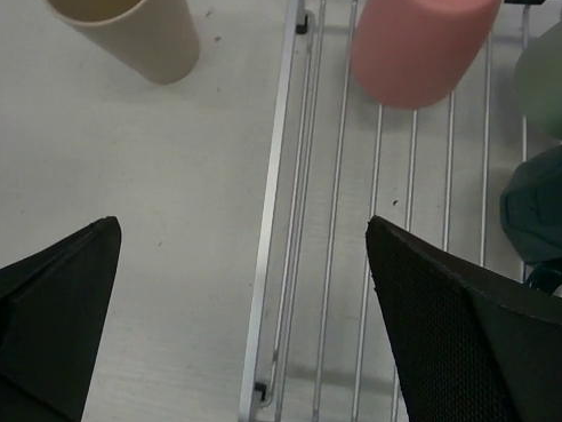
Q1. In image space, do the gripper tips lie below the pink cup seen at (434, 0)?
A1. Yes.

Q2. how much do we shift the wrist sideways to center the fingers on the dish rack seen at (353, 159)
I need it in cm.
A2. My estimate is 8.7 cm right.

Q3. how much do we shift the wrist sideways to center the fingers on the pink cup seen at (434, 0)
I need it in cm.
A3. My estimate is 9.1 cm right.

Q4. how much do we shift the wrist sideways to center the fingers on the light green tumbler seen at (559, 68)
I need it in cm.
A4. My estimate is 17.9 cm right.

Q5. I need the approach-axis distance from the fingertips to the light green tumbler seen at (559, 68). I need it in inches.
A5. 4.8 in from the fingertips.

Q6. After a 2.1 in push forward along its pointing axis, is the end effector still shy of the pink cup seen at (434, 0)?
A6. yes

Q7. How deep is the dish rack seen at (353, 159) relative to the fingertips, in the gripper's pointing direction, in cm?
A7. Roughly 14.9 cm.

